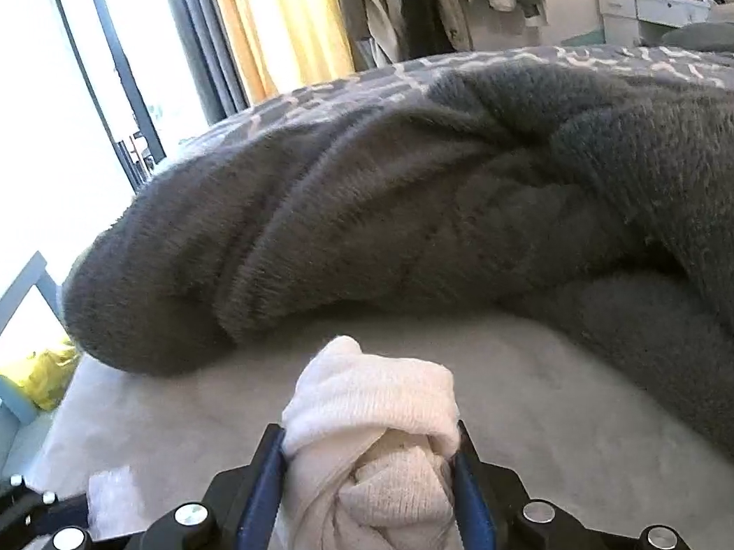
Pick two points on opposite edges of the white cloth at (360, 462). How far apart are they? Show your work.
Real size ~ 4.0 cm
Edges: (286, 459), (450, 466)
Size in the image = sqrt((450 - 286)**2 + (466 - 459)**2) = 164 px
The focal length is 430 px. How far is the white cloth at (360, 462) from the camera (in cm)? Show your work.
Distance from the camera = focal length * real size / size in the image = 430 * 4.0 / 164 = 10.5 cm
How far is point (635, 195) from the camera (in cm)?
20.0
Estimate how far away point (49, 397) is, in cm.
102.8
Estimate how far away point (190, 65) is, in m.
1.49
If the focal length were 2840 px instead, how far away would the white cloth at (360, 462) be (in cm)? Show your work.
Distance from the camera = focal length * real size / size in the image = 2840 * 4.0 / 164 = 69.3 cm
